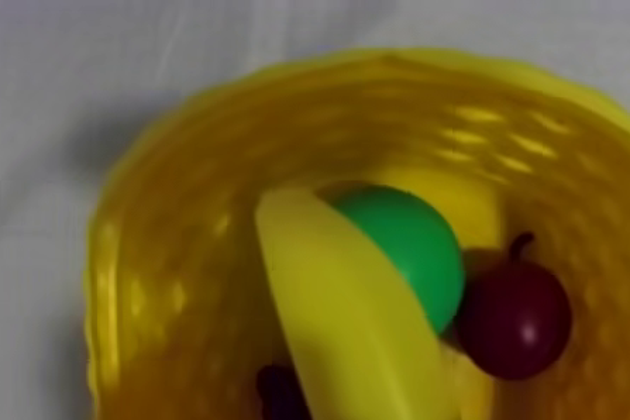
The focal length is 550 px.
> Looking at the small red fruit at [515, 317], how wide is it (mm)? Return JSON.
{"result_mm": 48}
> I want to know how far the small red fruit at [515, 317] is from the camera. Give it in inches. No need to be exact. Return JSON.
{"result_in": 8}
